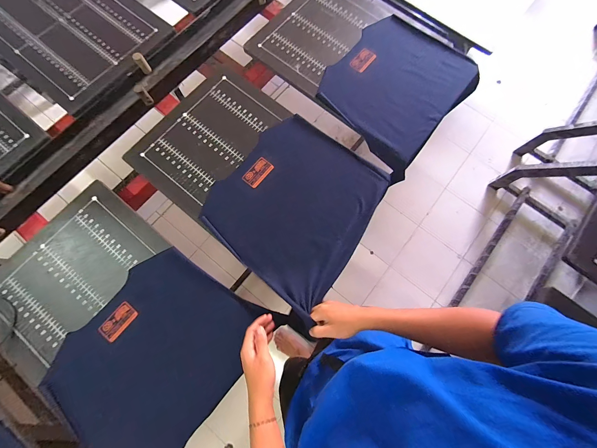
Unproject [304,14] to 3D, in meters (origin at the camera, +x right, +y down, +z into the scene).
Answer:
(0.020, -0.693, 0.852)

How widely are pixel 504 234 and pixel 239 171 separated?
1.656 m

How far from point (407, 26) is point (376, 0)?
13.1 centimetres

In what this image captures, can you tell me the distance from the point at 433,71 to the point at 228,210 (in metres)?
0.745

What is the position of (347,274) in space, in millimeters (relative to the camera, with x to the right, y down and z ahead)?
(283, 292, 1496)

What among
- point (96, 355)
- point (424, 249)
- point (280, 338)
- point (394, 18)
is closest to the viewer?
point (96, 355)

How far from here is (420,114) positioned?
76.1cm

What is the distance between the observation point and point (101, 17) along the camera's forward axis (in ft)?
2.714

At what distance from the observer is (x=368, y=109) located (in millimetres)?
768

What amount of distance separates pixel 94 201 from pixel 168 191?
19.0 cm

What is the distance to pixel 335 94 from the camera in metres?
0.759

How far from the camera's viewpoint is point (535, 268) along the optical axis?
5.200ft

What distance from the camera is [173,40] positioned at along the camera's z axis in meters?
0.794

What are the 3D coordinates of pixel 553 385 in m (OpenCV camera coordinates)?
(0.214, 0.135, 0.216)

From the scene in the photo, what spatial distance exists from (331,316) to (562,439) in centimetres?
34.0

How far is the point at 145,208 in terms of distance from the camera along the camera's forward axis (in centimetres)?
157.4

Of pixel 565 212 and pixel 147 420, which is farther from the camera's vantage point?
pixel 565 212

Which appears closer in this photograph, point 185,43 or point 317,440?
point 317,440

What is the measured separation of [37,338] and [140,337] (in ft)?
0.727

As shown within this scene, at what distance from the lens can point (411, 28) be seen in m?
0.840

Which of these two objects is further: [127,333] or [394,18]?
[394,18]

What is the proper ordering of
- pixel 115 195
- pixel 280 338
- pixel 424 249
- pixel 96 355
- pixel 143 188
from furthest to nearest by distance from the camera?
pixel 424 249, pixel 280 338, pixel 143 188, pixel 115 195, pixel 96 355

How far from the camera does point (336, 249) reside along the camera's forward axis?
63.2 cm
